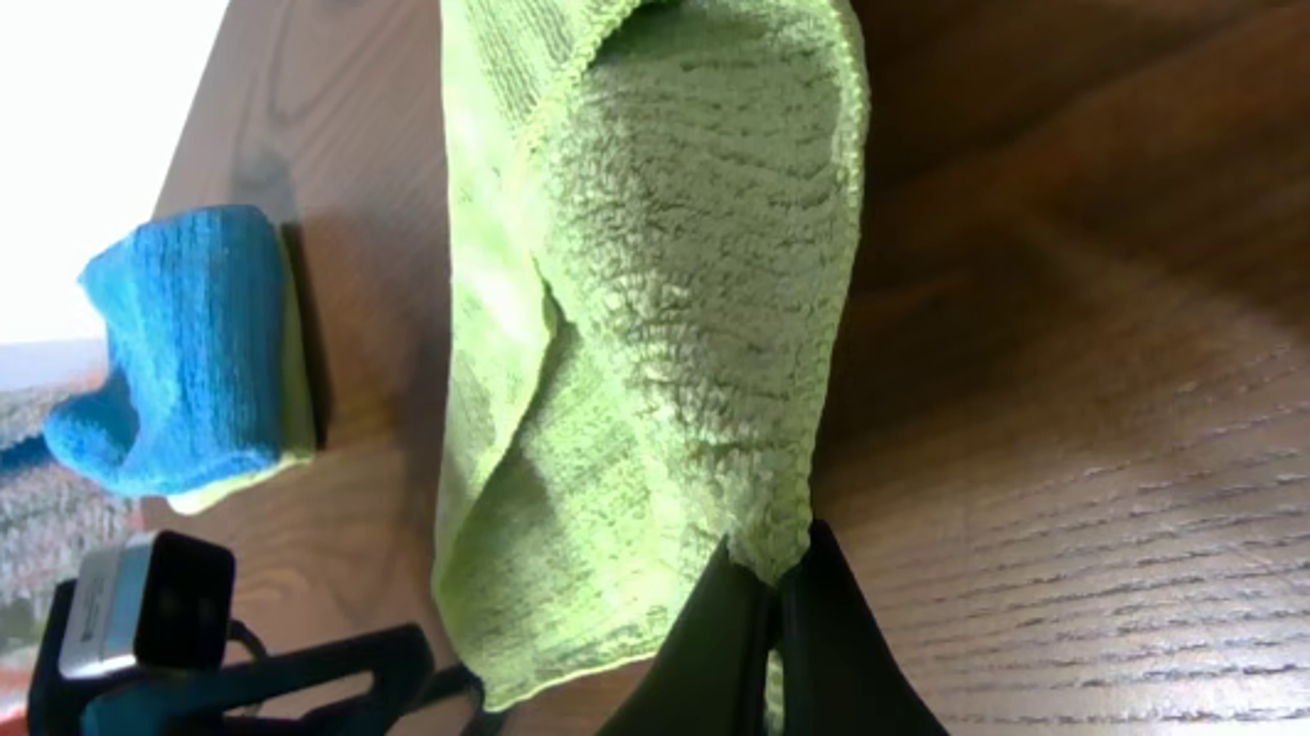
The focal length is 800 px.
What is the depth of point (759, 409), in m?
0.10
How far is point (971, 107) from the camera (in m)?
0.15
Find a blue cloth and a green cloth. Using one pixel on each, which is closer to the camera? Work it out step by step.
Blue cloth: pixel (173, 429), depth ≈ 38.4 cm
Green cloth: pixel (656, 70), depth ≈ 13.4 cm
Comparison: 13.4 < 38.4
Closer to the camera: green cloth
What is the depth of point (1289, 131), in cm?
11.8
